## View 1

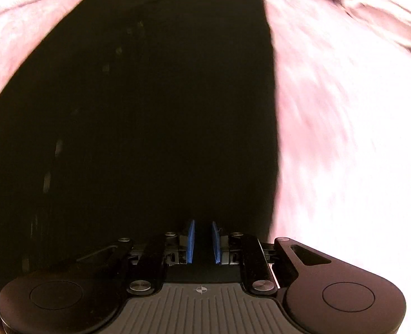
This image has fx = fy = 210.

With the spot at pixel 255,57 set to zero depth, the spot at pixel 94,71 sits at -3 cm.
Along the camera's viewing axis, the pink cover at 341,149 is 21 cm out.
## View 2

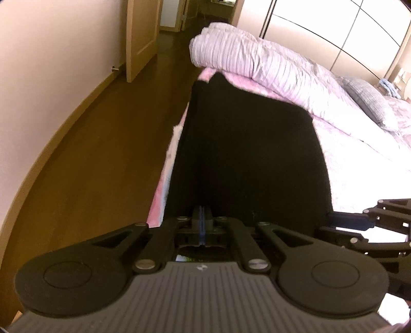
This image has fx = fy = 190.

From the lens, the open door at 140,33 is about 126 cm away.
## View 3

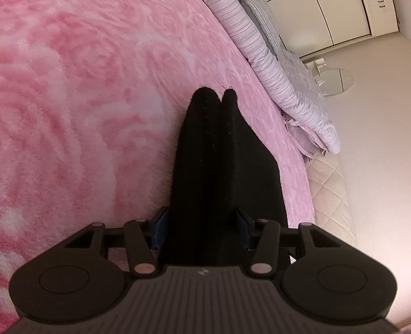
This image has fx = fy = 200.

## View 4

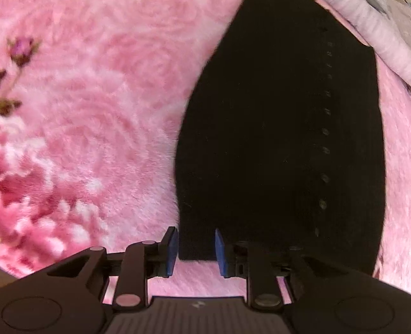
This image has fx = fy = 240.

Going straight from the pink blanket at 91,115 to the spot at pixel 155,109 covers 6 cm.
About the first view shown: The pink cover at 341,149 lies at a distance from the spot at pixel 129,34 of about 32 cm.
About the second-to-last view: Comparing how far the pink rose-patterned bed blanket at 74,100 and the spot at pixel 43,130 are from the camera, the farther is the pink rose-patterned bed blanket at 74,100.
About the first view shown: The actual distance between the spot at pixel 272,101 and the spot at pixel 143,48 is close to 17 cm.
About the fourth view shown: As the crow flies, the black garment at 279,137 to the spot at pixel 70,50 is 26 cm.
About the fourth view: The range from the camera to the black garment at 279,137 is 28 cm.
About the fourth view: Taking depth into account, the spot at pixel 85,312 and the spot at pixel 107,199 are 15 cm apart.
